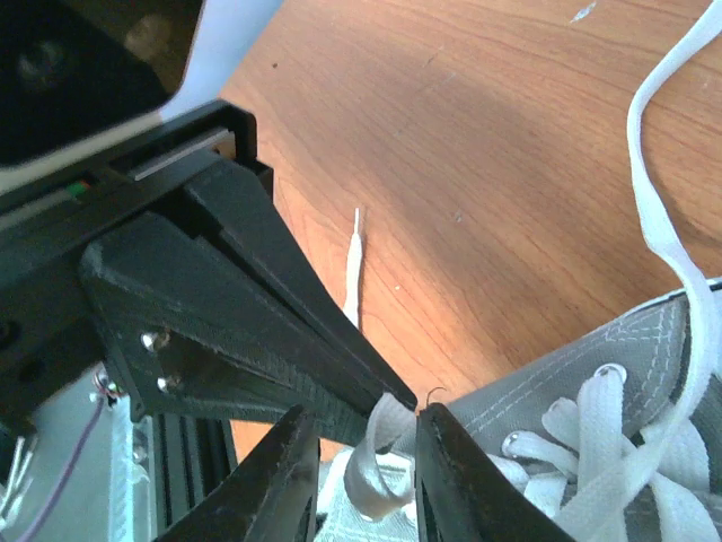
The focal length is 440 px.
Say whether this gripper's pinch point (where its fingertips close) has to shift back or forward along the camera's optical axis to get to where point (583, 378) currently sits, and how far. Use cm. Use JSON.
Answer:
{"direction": "forward", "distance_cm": 2.9}

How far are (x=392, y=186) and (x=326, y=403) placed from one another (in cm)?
19.7

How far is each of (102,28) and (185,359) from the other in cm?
8.1

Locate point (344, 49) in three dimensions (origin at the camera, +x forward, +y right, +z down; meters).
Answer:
(0.391, -0.015, -0.197)

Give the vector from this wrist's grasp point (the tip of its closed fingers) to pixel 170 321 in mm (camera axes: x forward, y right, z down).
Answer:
(0, -42, -23)

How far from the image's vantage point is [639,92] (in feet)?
0.617

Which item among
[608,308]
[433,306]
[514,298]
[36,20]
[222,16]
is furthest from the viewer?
[222,16]

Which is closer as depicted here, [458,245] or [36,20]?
[36,20]

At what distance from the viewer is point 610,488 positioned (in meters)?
0.101

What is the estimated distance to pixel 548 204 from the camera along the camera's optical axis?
0.200 meters

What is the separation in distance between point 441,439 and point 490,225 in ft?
0.535

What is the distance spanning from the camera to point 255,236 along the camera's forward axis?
0.109 m

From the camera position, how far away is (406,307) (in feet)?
0.770

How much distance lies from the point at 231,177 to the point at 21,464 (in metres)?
0.668

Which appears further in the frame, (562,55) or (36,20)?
(562,55)

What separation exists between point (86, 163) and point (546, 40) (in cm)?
23.3

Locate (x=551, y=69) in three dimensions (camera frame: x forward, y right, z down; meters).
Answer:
(0.227, 0.098, -0.104)

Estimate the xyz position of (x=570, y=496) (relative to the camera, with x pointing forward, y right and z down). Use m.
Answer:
(0.108, 0.051, 0.056)

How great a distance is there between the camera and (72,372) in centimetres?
12.2

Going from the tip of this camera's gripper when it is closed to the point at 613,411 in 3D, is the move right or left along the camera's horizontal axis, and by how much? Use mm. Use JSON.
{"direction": "right", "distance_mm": 60}

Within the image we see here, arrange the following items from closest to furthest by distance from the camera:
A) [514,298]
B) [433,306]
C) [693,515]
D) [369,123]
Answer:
[693,515] → [514,298] → [433,306] → [369,123]

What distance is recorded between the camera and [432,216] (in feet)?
0.807

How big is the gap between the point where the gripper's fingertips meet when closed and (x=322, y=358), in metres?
0.018

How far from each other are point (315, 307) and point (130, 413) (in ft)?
1.203

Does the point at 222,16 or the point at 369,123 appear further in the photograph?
the point at 222,16

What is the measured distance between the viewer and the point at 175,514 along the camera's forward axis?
305mm

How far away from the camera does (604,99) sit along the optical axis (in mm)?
200
